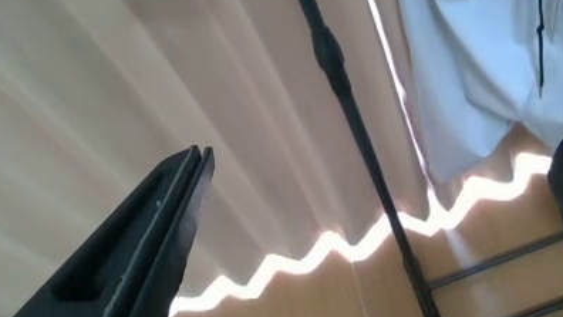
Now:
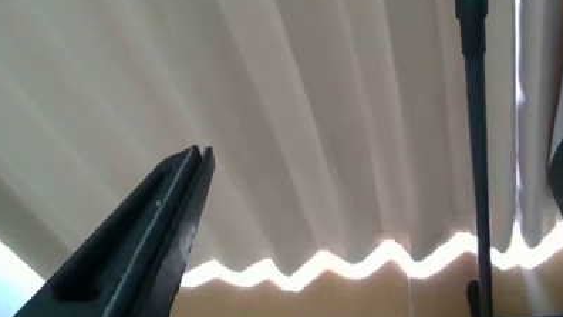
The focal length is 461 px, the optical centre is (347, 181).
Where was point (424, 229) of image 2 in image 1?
[352, 218]
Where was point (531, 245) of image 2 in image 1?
[447, 208]
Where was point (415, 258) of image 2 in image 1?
[352, 243]
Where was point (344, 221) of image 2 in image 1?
[283, 226]
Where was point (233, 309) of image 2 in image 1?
out of view
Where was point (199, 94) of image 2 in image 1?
[121, 149]
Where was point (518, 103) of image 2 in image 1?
[404, 97]
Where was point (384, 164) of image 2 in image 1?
[305, 171]
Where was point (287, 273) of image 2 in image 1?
[243, 283]
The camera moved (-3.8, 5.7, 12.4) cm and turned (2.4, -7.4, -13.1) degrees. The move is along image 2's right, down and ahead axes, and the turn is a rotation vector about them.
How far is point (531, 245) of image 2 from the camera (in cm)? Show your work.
In image 1: (447, 208)
Lens distortion: small
Corrected for the turn = (447, 208) rotated by (-2.4, 7.4, 13.1) degrees = (500, 259)
Shift in x = 500 - 531 = -31 px
Pixels from centre = 500 - 347 = 153 px
Depth = (focal length × move right - pixels from centre × move ahead) / shift = (461 × (-3.8) - 153 × 12.4) / (-31) = (-1751.8 - 1897.2) / (-31) = -3649 / (-31) = 117.7 cm
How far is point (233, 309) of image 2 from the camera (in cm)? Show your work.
In image 1: out of view, so can't triangulate
Depth by eye ≈ 125.7 cm
